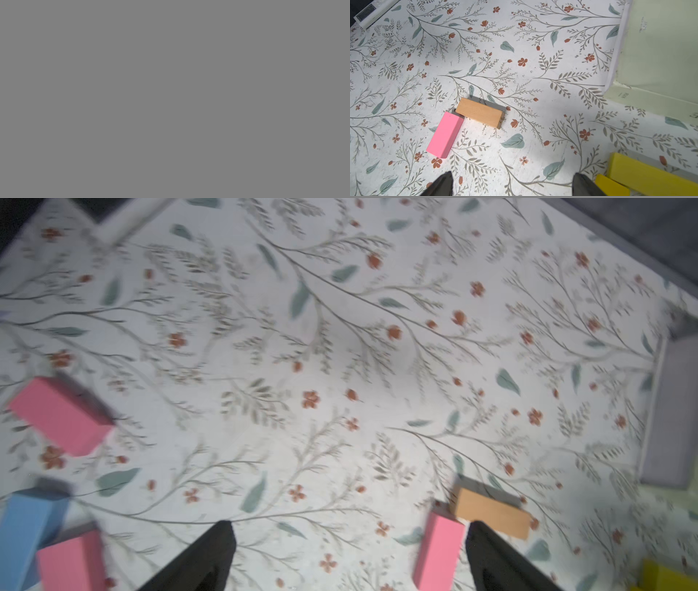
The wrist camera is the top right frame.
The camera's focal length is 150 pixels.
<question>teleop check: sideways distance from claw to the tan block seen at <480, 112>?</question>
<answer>Roughly 5.3 centimetres left for the tan block seen at <480, 112>.</answer>
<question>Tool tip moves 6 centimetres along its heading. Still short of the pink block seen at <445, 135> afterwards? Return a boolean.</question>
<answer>true</answer>
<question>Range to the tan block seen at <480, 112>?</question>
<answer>About 23.4 centimetres from the camera.</answer>
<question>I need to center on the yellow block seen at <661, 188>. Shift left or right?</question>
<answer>right</answer>
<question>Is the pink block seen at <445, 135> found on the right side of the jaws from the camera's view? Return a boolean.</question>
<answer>false</answer>
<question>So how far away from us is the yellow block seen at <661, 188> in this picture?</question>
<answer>Close to 15.8 centimetres.</answer>
